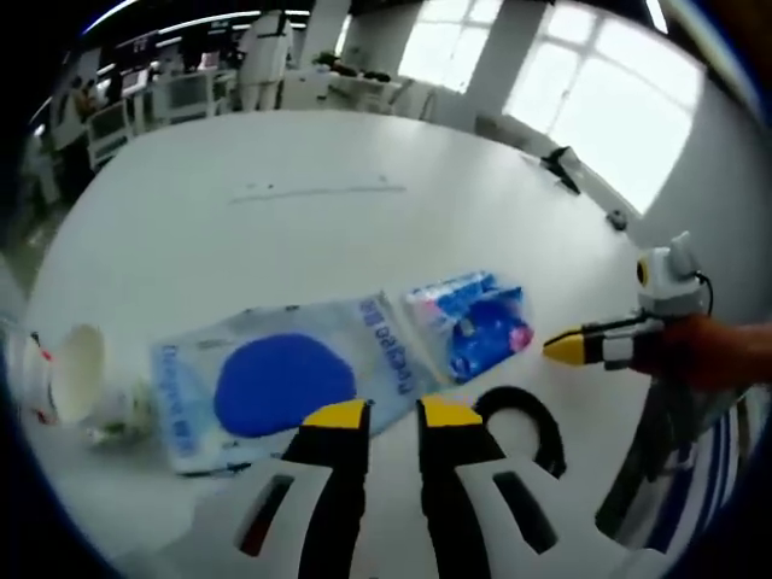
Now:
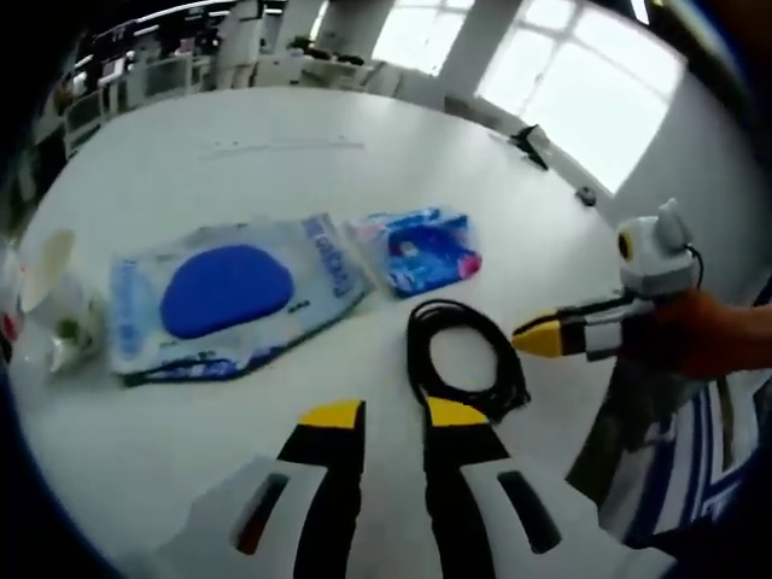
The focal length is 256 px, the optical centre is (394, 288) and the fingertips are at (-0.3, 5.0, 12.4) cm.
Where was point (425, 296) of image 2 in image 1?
[481, 378]
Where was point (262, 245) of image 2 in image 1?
[317, 334]
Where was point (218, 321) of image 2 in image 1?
[282, 421]
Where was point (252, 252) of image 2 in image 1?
[307, 343]
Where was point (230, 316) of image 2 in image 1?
[295, 418]
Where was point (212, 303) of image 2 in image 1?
[273, 402]
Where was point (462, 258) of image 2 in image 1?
[514, 330]
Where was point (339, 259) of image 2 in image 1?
[403, 354]
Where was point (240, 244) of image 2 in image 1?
[293, 332]
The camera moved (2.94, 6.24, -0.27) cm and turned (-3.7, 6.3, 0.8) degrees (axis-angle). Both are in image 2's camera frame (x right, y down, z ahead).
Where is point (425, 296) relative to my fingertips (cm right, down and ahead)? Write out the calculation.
Same point in image 1: (481, 378)
Lens distortion: too large to triangulate
Estimated depth ≈ 24.2 cm
Right of the camera = (x - centre x) * depth / focal length = (425 - 394) * 24.2 / 256 = 2.9 cm
Down from the camera = (y - centre y) * depth / focal length = (296 - 288) * 24.2 / 256 = 0.8 cm
Offset = (right, down, depth) - fingertips = (2.9, 0.8, 24.2) - (-0.3, 5.0, 12.4) = (3.2, -4.2, 11.8) cm
Between the fingers? no
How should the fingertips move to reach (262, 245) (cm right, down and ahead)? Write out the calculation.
Same point in image 1: (317, 334)
Lens distortion: too large to triangulate
Estimated depth ≈ 19.9 cm
Right of the camera ≈ -11.4 cm
Down from the camera ≈ -3.7 cm
Offset = (right, down, depth) - fingertips = (-11.4, -3.7, 19.9) - (-0.3, 5.0, 12.4) = (-11.1, -8.7, 7.5) cm
Between the fingers? no
